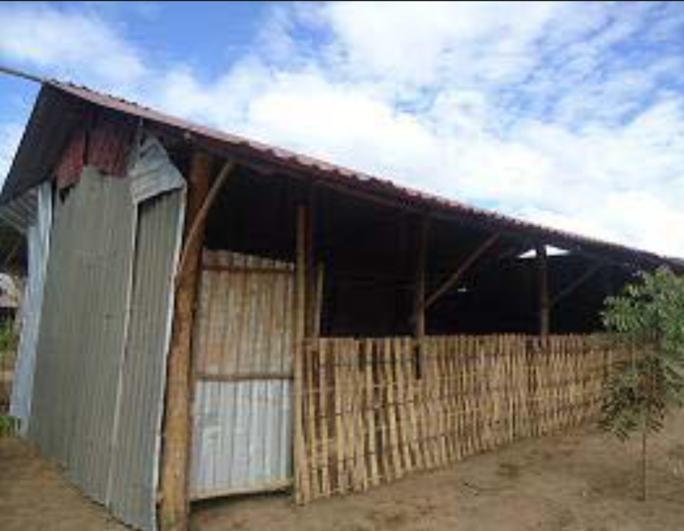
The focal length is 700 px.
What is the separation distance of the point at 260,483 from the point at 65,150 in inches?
211

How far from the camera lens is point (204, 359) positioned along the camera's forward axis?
619 centimetres

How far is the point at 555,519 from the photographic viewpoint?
6285 mm

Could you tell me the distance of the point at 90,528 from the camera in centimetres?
619

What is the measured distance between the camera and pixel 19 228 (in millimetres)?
12320

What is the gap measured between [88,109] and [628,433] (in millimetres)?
8221

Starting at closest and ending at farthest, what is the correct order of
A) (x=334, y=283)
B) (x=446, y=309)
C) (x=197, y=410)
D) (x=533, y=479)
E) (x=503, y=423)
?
(x=197, y=410), (x=533, y=479), (x=503, y=423), (x=334, y=283), (x=446, y=309)

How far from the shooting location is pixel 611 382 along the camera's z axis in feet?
23.3

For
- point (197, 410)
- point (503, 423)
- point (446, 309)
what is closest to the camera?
point (197, 410)

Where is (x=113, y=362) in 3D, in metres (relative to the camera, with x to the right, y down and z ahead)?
(-2.25, 0.95, 6.93)

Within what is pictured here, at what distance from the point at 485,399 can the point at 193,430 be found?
3940 mm

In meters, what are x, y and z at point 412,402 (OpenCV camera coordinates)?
(0.76, 1.48, 7.60)

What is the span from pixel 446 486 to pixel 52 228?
20.8ft

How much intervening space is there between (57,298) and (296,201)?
134 inches

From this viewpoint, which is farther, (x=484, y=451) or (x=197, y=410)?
(x=484, y=451)

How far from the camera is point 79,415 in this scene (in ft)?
25.1

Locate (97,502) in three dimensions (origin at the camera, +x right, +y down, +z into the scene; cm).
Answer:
(-238, 230, 685)

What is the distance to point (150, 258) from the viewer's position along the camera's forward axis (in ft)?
21.4

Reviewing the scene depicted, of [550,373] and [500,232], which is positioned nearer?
[500,232]

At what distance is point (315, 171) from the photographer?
17.4 ft

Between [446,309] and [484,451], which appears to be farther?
[446,309]

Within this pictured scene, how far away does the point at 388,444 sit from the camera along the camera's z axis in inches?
289

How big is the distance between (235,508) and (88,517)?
142 centimetres
